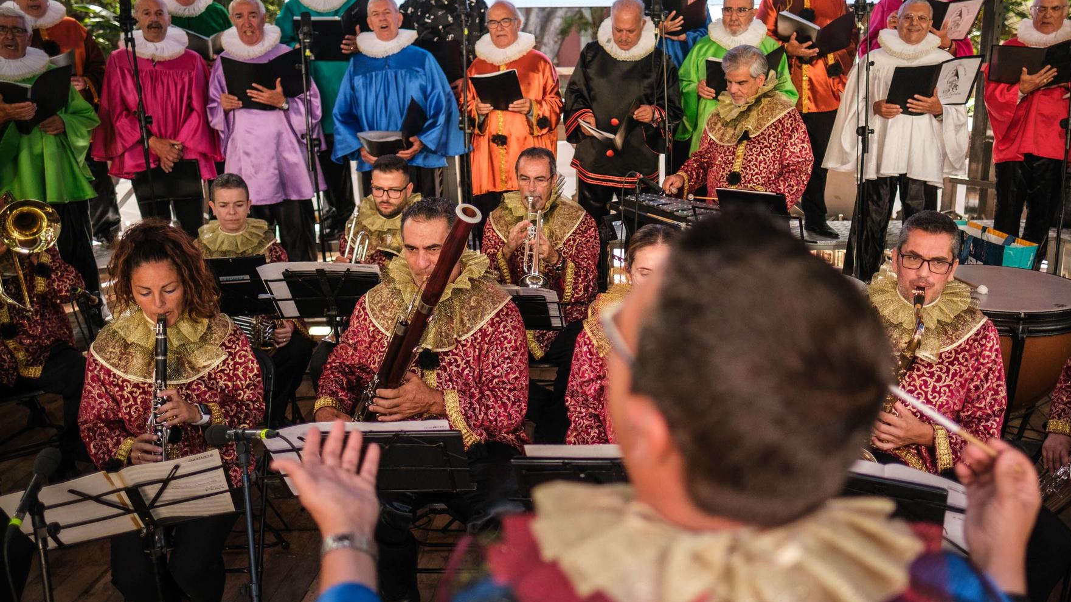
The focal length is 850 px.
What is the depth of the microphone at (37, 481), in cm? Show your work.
Edges: (51, 446), (16, 528)
Actual size across the line of sight ≈ 25.2 cm
Size in pixels = √((51 − 16)² + (528 − 446)²) = 89 px
Distance from the camera = focal length × actual size / size in pixels = 850 × 25.2 / 89 = 240.7 cm
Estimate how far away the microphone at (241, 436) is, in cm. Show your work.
Edges: (204, 436), (279, 436)
Actual size across the line of sight ≈ 22.4 cm
Size in pixels = 279 − 204 = 75 px
Distance from the camera = focal length × actual size / size in pixels = 850 × 22.4 / 75 = 253.9 cm
